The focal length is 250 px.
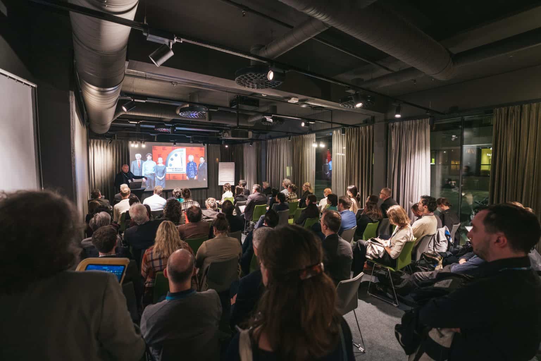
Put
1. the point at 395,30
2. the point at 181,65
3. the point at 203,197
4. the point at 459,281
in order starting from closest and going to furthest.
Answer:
the point at 459,281 → the point at 395,30 → the point at 181,65 → the point at 203,197

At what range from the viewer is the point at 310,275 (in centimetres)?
82

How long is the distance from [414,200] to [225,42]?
5.34 m

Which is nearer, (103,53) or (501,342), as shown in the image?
(501,342)

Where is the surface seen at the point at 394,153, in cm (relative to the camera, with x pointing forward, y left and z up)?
(646, -316, 69)

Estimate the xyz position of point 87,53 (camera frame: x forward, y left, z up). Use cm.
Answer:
(200, 144, 100)

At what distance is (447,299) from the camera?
3.99 feet

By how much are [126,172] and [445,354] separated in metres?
9.32

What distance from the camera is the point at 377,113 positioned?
21.2 ft

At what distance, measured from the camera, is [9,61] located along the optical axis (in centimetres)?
198

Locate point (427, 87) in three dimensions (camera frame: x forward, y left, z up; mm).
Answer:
(5562, -3432, 2042)

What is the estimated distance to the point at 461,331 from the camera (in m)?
1.22

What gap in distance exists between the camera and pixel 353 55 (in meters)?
3.67

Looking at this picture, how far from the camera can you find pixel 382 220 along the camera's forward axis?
4691mm

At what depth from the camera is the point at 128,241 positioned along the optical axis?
306 cm

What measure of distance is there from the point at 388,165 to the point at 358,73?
2.90 m

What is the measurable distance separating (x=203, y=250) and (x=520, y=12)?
14.4 ft

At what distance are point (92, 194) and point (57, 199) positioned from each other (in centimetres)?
569

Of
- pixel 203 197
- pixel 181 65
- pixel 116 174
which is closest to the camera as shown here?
pixel 181 65

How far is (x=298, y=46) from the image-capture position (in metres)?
3.87

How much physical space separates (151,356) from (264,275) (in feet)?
4.07

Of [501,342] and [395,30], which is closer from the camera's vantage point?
[501,342]

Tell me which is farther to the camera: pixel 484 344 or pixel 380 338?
pixel 380 338
